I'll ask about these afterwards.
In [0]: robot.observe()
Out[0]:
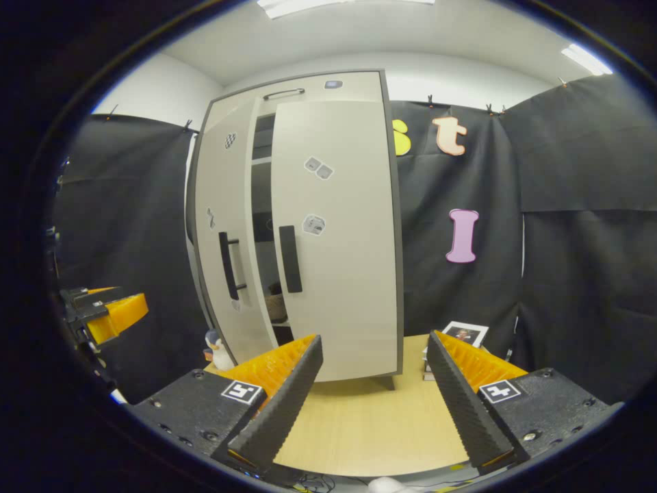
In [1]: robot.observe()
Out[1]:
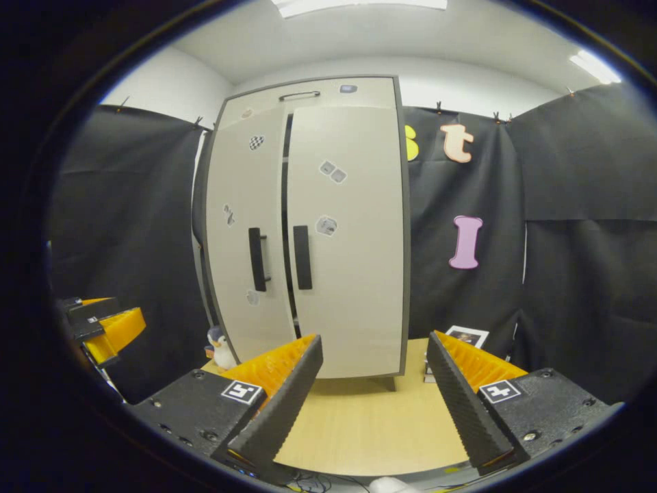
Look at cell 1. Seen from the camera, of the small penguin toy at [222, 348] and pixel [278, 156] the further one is the small penguin toy at [222, 348].
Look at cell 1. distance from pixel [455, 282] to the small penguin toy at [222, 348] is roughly 1.097 meters
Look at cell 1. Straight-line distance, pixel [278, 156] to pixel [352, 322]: 0.473 meters.
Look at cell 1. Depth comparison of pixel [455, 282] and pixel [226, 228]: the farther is pixel [455, 282].
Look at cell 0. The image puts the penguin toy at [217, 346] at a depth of 0.650 meters.
